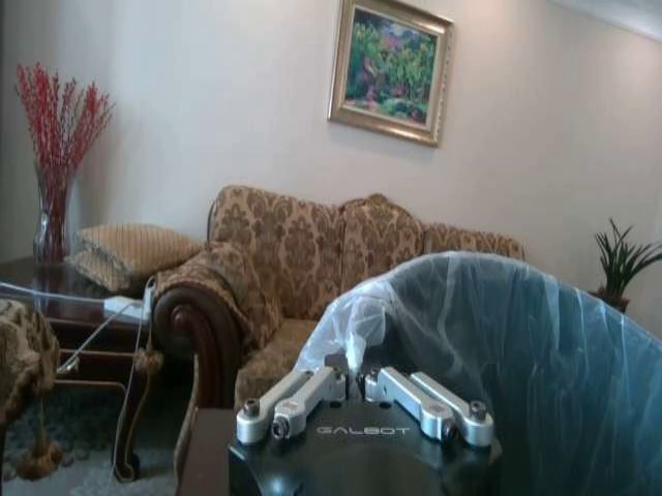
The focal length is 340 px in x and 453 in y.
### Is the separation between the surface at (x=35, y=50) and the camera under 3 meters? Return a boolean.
True

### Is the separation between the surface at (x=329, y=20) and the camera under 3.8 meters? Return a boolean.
True

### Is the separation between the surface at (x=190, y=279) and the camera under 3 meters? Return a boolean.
True

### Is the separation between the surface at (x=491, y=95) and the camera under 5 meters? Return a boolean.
True

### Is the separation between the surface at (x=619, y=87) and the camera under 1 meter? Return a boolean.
False

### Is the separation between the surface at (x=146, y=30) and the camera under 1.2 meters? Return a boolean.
False

